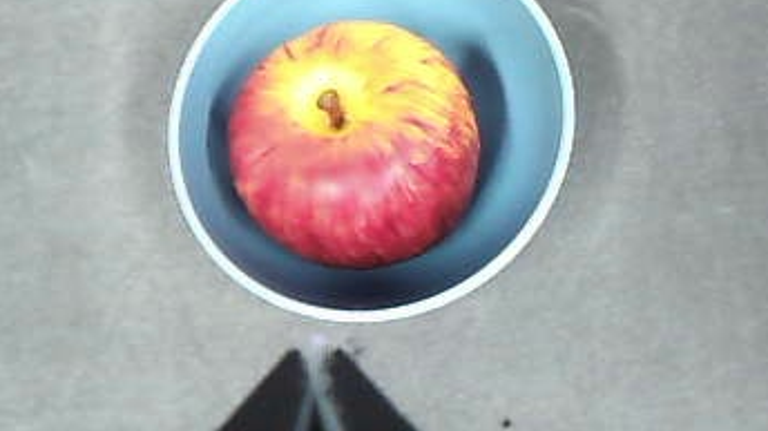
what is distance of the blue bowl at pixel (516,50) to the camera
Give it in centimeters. 30.9 centimeters.
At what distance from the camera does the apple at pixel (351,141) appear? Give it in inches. 11.1 inches.
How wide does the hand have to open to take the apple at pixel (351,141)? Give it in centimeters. 7.4 centimeters.
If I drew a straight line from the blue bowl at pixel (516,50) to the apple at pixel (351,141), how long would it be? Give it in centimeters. 6.5 centimeters.
